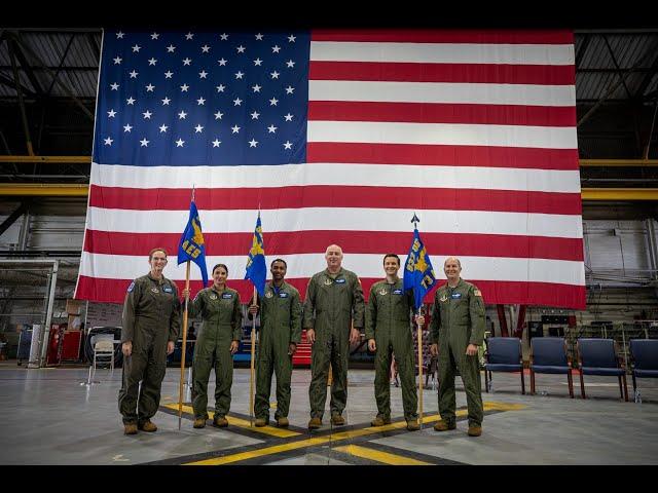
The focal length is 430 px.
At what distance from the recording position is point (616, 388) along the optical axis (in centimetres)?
686

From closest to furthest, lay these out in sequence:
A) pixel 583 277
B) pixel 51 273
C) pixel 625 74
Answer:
1. pixel 583 277
2. pixel 51 273
3. pixel 625 74

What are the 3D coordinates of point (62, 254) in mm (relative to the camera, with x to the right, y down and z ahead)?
(-7866, 227, 12805)

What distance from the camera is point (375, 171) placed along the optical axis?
6.68 meters

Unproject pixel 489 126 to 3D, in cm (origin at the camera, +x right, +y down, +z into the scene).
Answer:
(252, -188, 680)

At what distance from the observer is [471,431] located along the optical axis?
3.37 metres

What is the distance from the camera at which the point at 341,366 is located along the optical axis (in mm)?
3746

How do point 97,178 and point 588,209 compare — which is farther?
point 588,209

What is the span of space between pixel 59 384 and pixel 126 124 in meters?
4.14

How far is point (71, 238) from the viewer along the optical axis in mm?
14281

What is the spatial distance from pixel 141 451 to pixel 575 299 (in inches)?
235

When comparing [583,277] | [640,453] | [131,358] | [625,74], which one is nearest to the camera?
[640,453]

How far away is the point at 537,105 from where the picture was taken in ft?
22.5

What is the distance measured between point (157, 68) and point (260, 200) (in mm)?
2902

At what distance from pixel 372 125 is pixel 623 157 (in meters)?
11.6

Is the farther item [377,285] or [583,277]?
[583,277]

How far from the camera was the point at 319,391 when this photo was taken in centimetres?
368

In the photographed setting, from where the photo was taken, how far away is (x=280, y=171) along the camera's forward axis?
677 centimetres

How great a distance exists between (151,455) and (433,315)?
253 centimetres

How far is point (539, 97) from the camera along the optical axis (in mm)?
6898

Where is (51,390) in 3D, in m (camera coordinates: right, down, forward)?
(-3.71, 1.93, 5.82)

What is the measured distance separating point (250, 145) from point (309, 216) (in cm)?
153
